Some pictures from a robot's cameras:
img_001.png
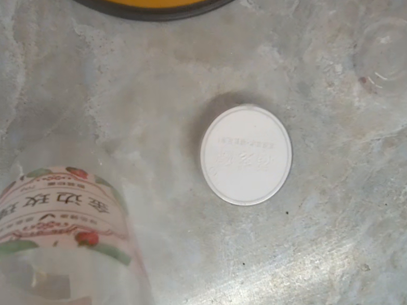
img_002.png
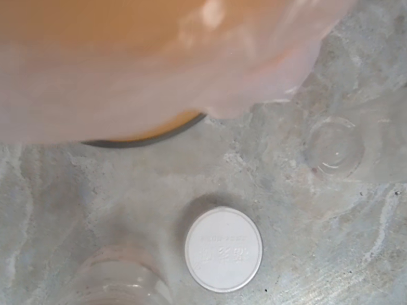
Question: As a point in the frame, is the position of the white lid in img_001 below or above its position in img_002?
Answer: above

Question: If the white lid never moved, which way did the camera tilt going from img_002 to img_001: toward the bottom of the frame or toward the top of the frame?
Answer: toward the bottom of the frame

